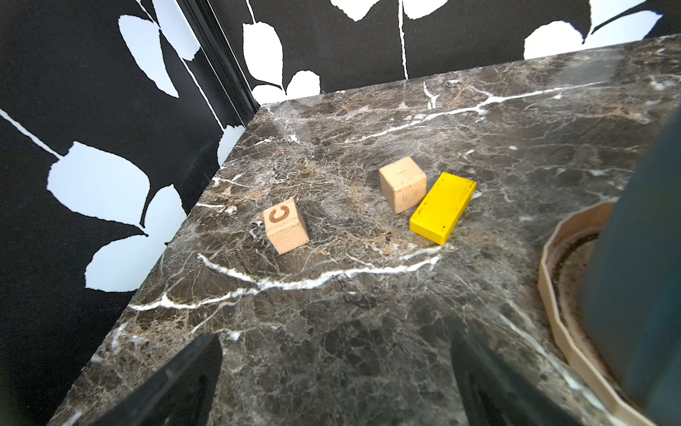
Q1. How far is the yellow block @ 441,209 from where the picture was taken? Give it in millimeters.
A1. 186 mm

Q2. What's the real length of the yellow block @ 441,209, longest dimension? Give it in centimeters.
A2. 5.9 cm

